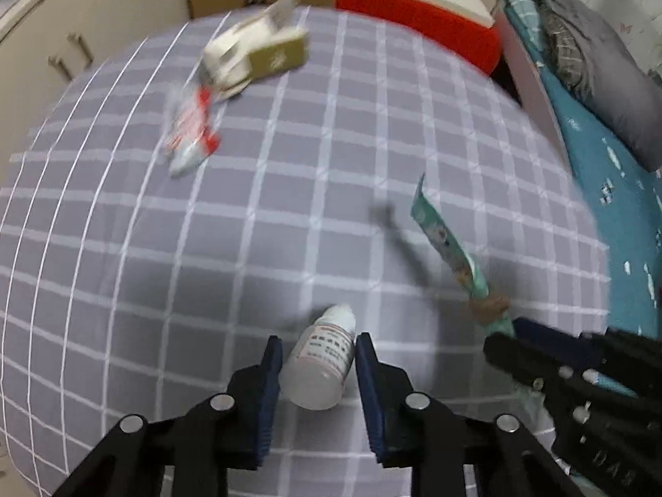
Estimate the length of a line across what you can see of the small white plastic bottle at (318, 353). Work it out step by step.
Actual size ≈ 2.2 cm
Endpoints: (295, 346), (352, 364)
Size in pixels = √((352 − 295)² + (364 − 346)²) = 60 px
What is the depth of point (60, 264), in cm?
15.0
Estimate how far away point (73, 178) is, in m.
0.163
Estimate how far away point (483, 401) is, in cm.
16.2
